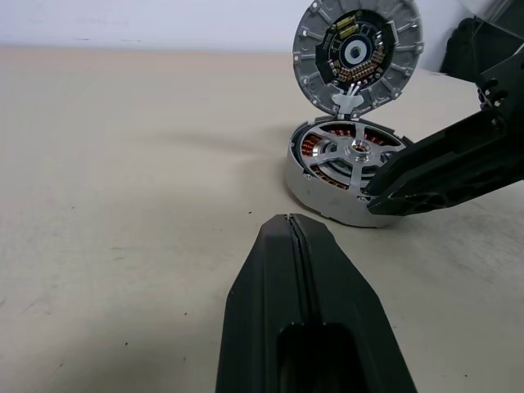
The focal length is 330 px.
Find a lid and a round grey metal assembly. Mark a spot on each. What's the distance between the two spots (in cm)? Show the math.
Lid: pixel (357, 48), depth ~ 21.4 cm
Round grey metal assembly: pixel (336, 155), depth ~ 21.0 cm
Gap in the image plane ~ 7.4 cm
Depth gap = 21.4 - 21.0 = 0.4 cm
Straight-line distance = sqrt(gap in the image plane**2 + depth gap**2) = sqrt(7.4**2 + 0.4**2) = 7.4 cm
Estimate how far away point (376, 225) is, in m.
0.194
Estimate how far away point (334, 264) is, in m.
0.070
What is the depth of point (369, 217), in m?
0.189
